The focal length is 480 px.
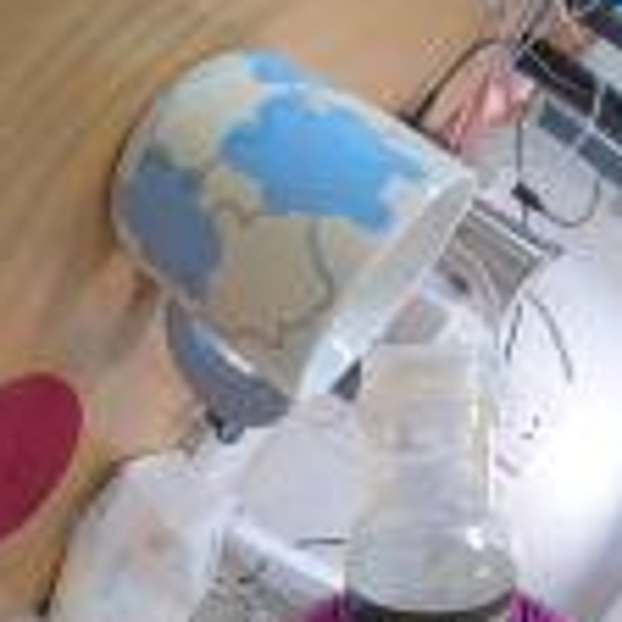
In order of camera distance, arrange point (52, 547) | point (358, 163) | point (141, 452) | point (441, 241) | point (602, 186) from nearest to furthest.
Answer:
point (358, 163) < point (441, 241) < point (52, 547) < point (141, 452) < point (602, 186)

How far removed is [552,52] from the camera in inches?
12.31

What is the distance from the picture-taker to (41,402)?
160 millimetres

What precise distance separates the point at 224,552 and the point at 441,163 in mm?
414

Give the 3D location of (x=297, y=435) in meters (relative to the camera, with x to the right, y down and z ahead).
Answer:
(-0.016, 0.121, 0.468)

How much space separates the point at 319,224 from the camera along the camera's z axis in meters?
0.101

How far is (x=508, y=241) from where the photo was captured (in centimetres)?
31.8

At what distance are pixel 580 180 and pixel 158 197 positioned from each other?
0.525m

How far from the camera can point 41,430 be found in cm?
16.7

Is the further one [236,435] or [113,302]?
[236,435]

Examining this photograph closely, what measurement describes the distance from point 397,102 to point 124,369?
0.658 feet

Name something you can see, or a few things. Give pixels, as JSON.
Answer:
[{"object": "red coaster", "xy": [8, 458]}]

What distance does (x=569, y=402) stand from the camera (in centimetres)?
43.9

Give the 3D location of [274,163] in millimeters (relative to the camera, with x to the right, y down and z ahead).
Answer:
(-9, -33, 106)

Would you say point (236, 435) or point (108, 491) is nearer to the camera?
point (108, 491)

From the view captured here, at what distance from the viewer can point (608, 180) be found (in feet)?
1.540

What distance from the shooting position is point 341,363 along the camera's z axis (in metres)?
0.163

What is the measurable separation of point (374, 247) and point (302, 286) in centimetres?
1.7
